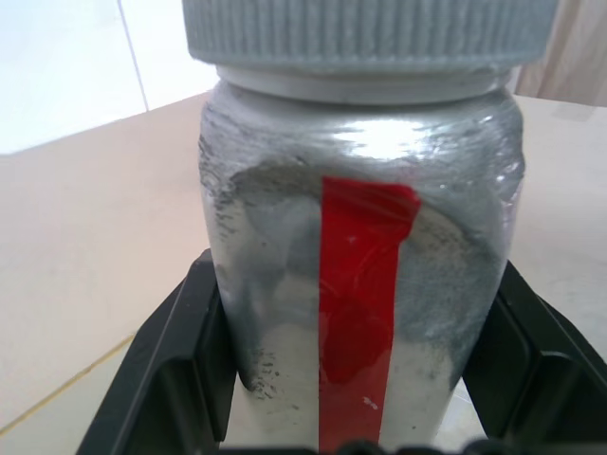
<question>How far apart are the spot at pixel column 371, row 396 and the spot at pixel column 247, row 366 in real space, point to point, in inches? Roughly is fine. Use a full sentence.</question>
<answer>The spot at pixel column 371, row 396 and the spot at pixel column 247, row 366 sit about 1in from each other.</answer>
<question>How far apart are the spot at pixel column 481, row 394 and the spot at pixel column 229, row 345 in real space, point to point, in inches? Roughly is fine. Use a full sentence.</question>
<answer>The spot at pixel column 481, row 394 and the spot at pixel column 229, row 345 sit about 2in from each other.</answer>
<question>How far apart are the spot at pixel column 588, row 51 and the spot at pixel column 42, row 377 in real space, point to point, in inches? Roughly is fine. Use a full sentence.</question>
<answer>The spot at pixel column 588, row 51 and the spot at pixel column 42, row 377 sit about 44in from each other.</answer>
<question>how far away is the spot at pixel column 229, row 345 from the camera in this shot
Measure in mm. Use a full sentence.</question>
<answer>The spot at pixel column 229, row 345 is at a depth of 73mm.</answer>
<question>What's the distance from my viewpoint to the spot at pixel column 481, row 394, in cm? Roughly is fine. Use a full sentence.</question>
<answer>The estimated depth of the spot at pixel column 481, row 394 from the camera is 7cm.</answer>
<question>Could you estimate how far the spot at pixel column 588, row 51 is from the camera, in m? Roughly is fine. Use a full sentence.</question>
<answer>The spot at pixel column 588, row 51 sits 0.83m from the camera.</answer>
